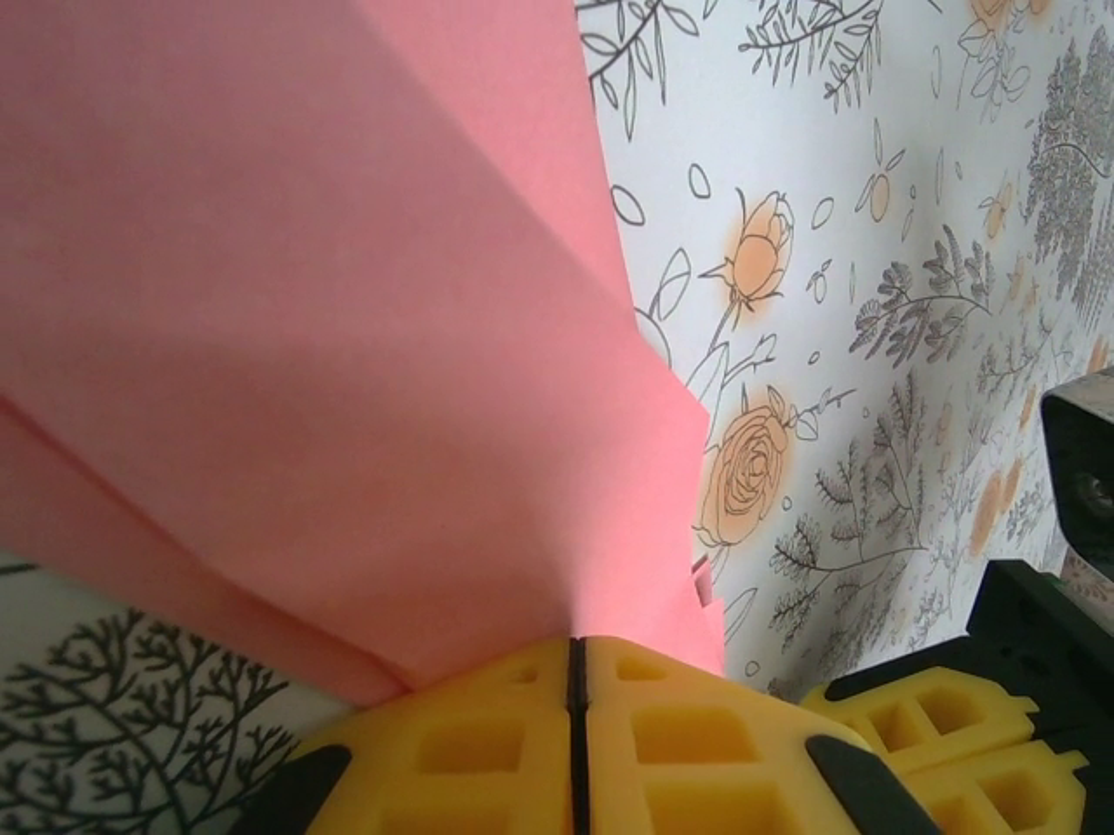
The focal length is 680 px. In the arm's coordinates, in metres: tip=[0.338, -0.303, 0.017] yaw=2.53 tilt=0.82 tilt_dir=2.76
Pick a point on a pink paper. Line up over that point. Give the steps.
Pink paper: pixel (331, 331)
Where the gripper would land: (567, 661)
Offset right in the image ≈ -0.030 m
Offset up in the image ≈ 0.050 m
Image right, in the arm's axes = (cos(yaw), sin(yaw)) = (cos(2.53), sin(2.53)) = (-0.819, 0.574)
Image up, in the arm's axes = (-sin(yaw), cos(yaw)) = (-0.574, -0.819)
Move = offset right · image right + offset up · image up = -0.030 · (-0.819, 0.574) + 0.050 · (-0.574, -0.819) = (-0.004, -0.058) m
New position = tip + move = (0.338, -0.303) + (-0.004, -0.058) = (0.334, -0.361) m
Length of the move = √((-0.004)² + (-0.058)²) = 0.058 m
Already lined up (within 0.02 m)? 0.058 ≥ 0.02, so no
